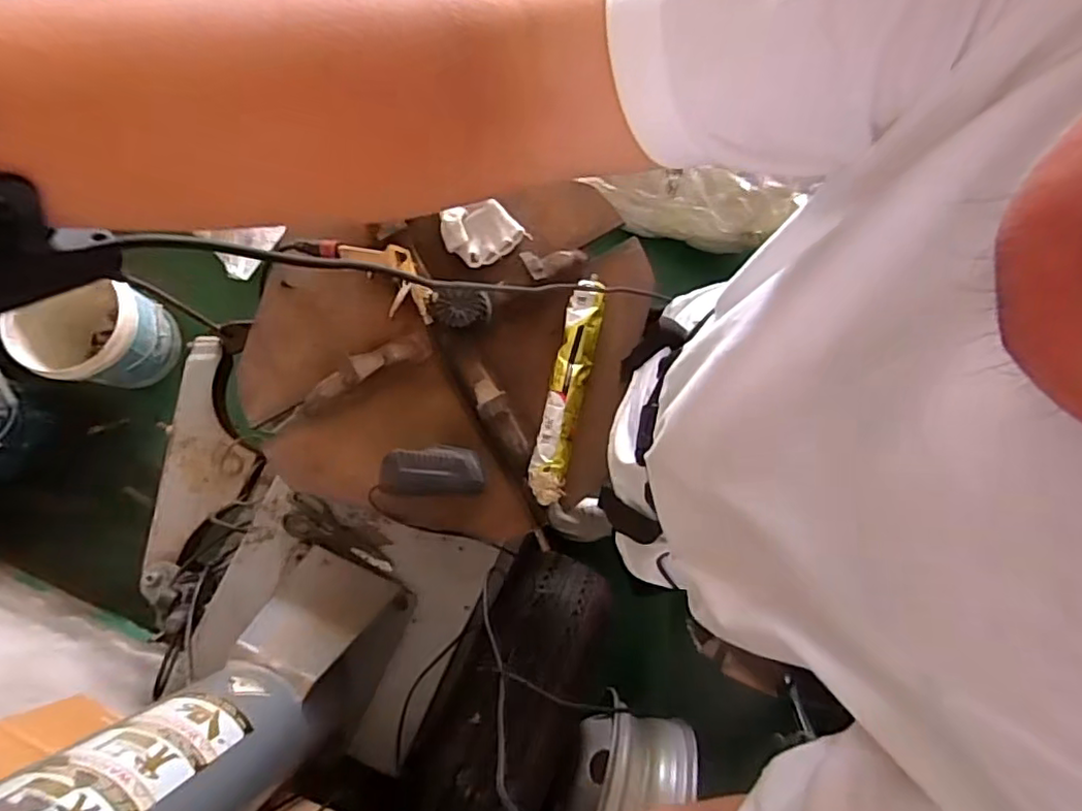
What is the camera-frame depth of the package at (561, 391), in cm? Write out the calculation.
Edge pixels: (593, 275), (542, 507)
True span parallel to the image plane ≈ 32.8 cm
Apparent span = √((593 − 542)² + (507 − 275)²) = 238 px
Focal length ≈ 630 px
Distance from the camera = focal length × true span ÷ apparent span = 630 × 32.8 ÷ 238 = 86.8 cm
